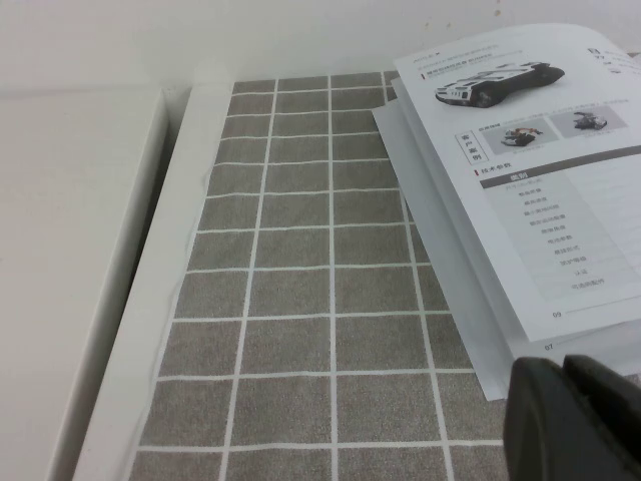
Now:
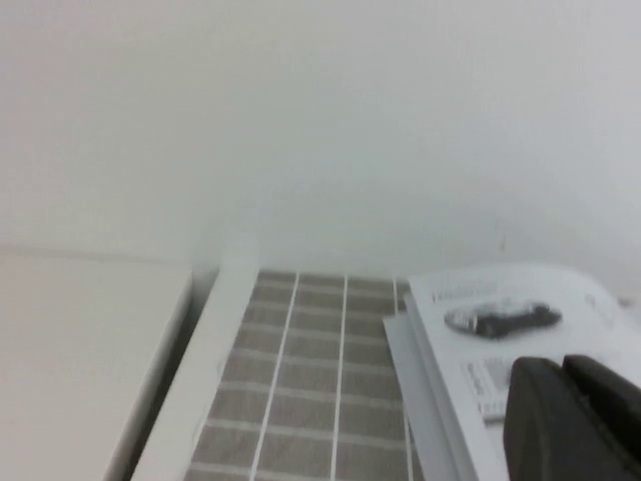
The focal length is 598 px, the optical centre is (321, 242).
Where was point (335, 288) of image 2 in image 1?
[317, 88]
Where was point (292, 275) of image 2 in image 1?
[271, 82]
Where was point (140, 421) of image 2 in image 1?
[132, 241]
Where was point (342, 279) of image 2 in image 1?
[324, 78]
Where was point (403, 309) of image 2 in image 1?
[393, 97]
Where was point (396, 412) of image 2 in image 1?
[392, 195]
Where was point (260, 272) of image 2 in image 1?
[236, 84]
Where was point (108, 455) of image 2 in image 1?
[102, 274]
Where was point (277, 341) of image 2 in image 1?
[262, 149]
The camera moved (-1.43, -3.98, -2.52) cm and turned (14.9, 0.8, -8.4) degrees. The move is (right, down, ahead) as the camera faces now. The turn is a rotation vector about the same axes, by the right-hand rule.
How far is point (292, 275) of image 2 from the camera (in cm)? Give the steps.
In image 1: (271, 82)
Lens distortion: small
With the camera's turn undone = (271, 82) rotated by (-14.9, -0.8, 8.4) degrees = (276, 235)
Parallax in y = 235 − 275 = -40 px
Pixels from centre = 235 − 242 = -7 px
Depth = (focal length × move down − pixels from centre × move ahead) ÷ parallax = (598 × (-3.98) − (-7) × (-2.52)) ÷ (-40) = (-2380.04 − 17.64) ÷ (-40) = -2397.68 ÷ (-40) = 59.9 cm
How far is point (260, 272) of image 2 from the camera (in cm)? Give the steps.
In image 1: (236, 84)
Lens distortion: small
With the camera's turn undone = (236, 84) rotated by (-14.9, -0.8, 8.4) degrees = (243, 232)
Parallax in y = 232 − 272 = -40 px
Pixels from centre = 232 − 242 = -10 px
Depth = (focal length × move down − pixels from centre × move ahead) ÷ parallax = (598 × (-3.98) − (-10) × (-2.52)) ÷ (-40) = (-2380.04 − 25.2) ÷ (-40) = -2405.24 ÷ (-40) = 60.1 cm
